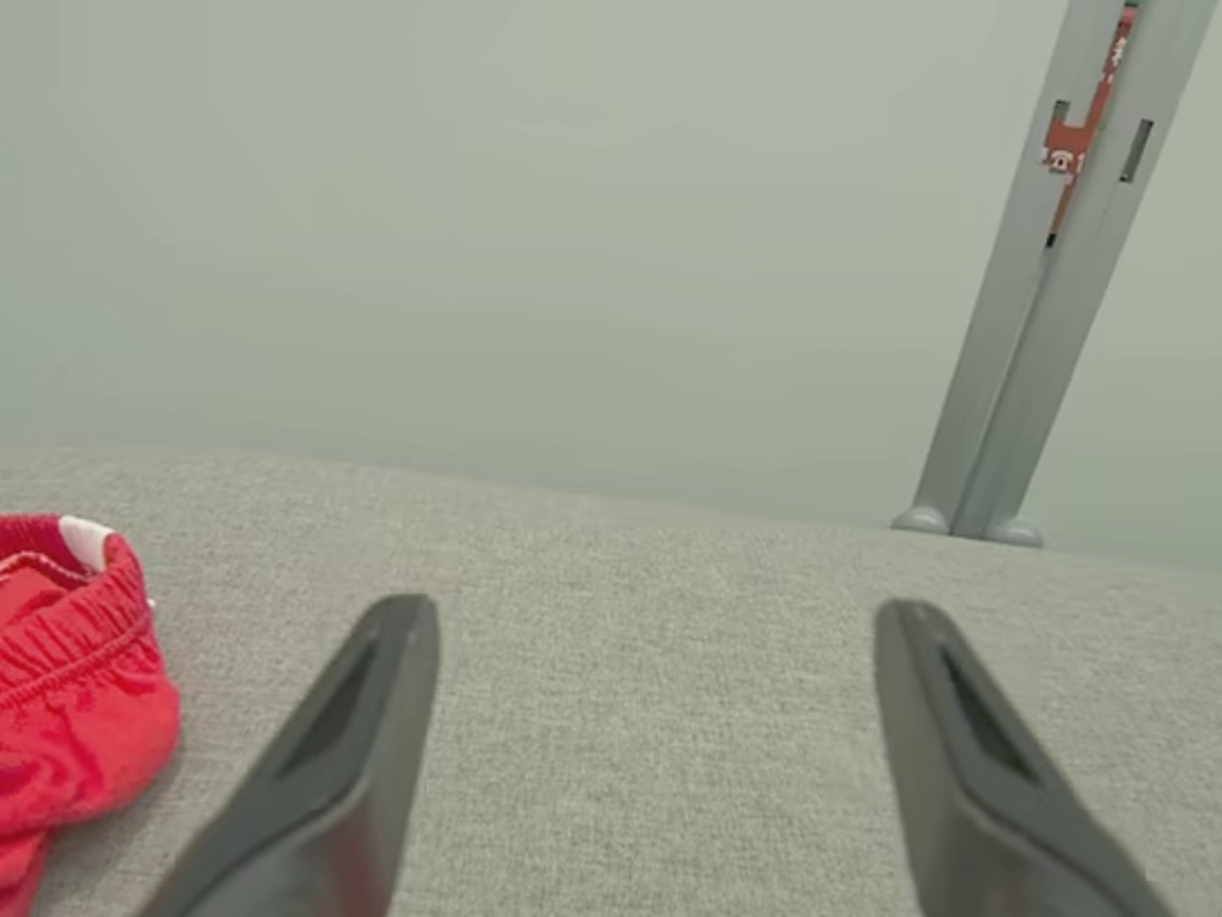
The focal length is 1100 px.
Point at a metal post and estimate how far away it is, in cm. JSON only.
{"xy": [1099, 194], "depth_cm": 63.4}
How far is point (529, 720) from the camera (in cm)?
28.8
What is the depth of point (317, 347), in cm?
68.5
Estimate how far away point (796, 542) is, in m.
0.408
